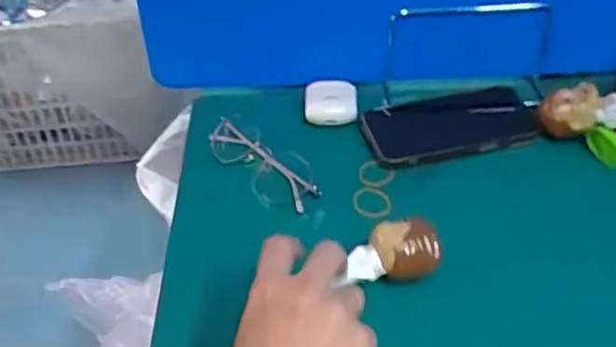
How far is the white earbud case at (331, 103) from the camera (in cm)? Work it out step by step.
Edges: (303, 103), (357, 103)
Real size ≈ 5.0 cm
Size in pixels = 357 − 303 = 54 px
Focal length ≈ 620 px
Depth = focal length × real size ÷ size in pixels = 620 × 5.0 ÷ 54 = 57.4 cm
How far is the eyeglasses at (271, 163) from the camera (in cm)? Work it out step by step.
Edges: (220, 120), (317, 198)
Real size ≈ 10.6 cm
Size in pixels = √((317 − 220)² + (198 − 120)²) = 124 px
Depth = focal length × real size ÷ size in pixels = 620 × 10.6 ÷ 124 = 53.0 cm
